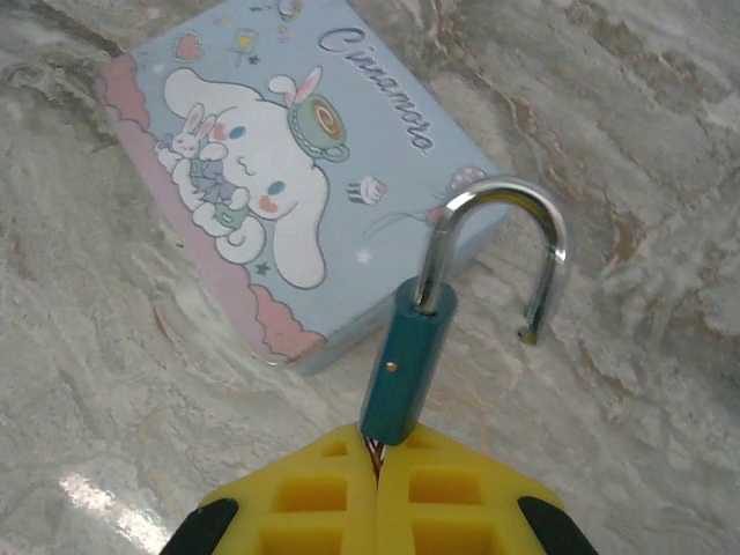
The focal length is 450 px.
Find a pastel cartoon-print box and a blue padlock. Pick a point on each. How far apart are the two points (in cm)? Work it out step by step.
Pastel cartoon-print box: at (298, 161), depth ≈ 19.8 cm
Blue padlock: at (424, 306), depth ≈ 7.3 cm
Offset across the image ≈ 6.9 cm
Depth offset = 19.8 - 7.3 = 12.5 cm
Straight-line distance = √(offset across the image² + depth offset²) = √(6.9² + 12.5²) = 14.3 cm
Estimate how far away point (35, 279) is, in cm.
26.4
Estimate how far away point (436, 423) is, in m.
0.235
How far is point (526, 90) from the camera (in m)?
0.297
